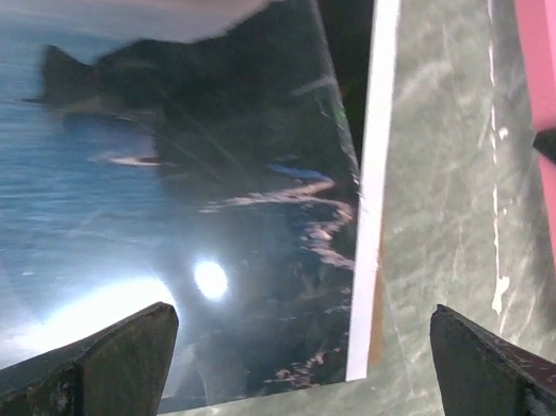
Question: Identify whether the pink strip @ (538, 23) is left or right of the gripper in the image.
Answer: right

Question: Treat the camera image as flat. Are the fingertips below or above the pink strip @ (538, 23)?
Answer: below

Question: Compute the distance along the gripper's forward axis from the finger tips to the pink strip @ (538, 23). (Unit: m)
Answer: 0.193 metres

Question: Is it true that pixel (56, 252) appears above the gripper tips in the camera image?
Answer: yes

